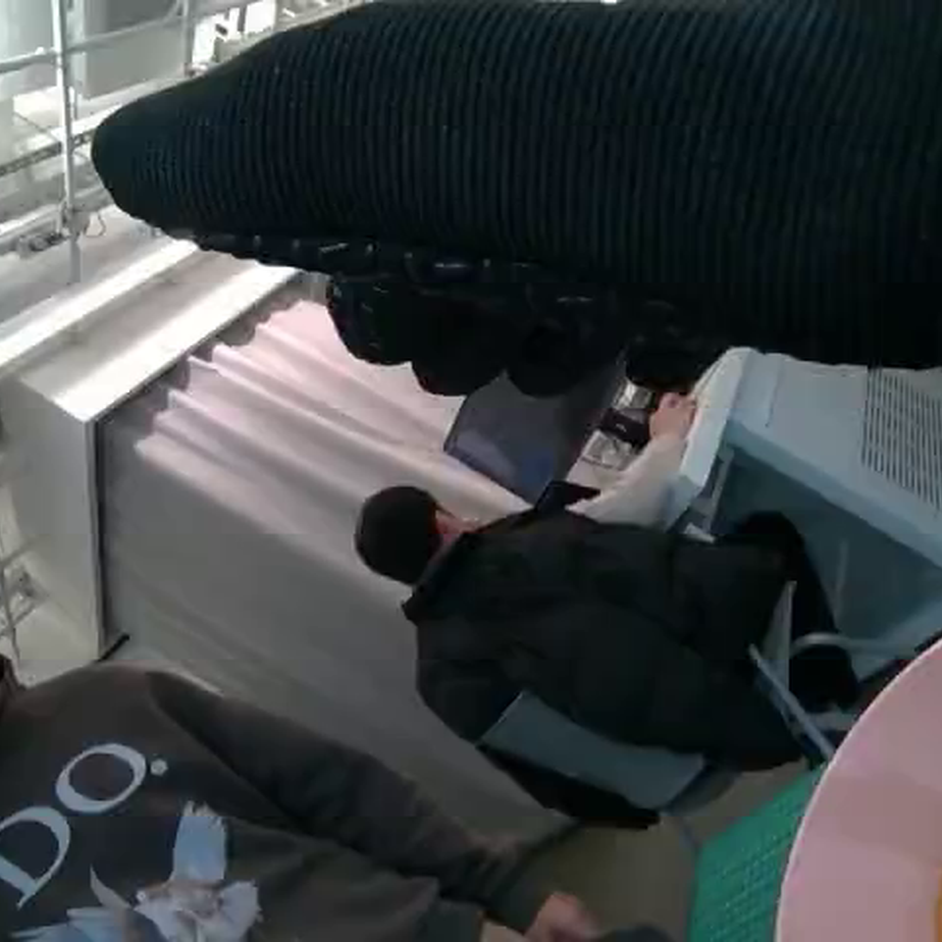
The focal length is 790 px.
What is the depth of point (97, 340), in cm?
312.7
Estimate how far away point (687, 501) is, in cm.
133.7
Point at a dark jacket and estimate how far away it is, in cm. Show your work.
Position in the image: (627, 627)
Opposite edges: (596, 729), (616, 526)
Apparent span = √((616 − 596)² + (729 − 526)²) = 204 px
True span ≈ 30.8 cm
Distance = focal length × true span / apparent span = 790 × 30.8 / 204 = 119.3 cm
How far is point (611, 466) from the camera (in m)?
1.96
